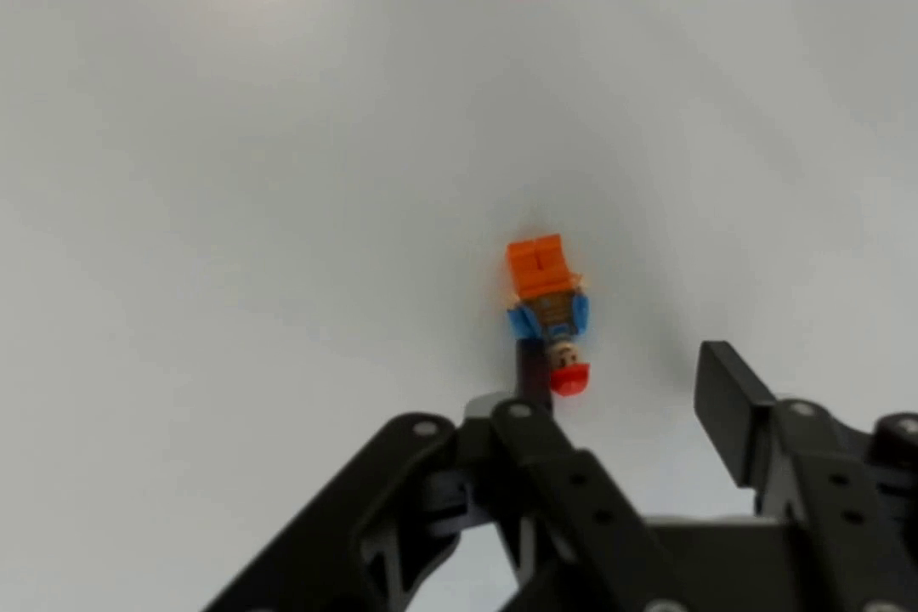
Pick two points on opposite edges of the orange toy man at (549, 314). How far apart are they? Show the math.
True span ~ 2.2 cm
Endpoints: (508, 316), (587, 314)
Span in pixels = sqrt((587 - 508)**2 + (316 - 314)**2) = 79 px
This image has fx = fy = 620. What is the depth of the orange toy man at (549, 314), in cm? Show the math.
Distance from the camera = focal length * true span / span in pixels = 620 * 2.2 / 79 = 17.3 cm
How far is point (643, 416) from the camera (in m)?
0.176
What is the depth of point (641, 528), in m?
0.086
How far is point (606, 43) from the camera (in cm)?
19.7
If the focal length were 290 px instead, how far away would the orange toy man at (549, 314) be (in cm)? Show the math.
Distance from the camera = focal length * true span / span in pixels = 290 * 2.2 / 79 = 8.1 cm
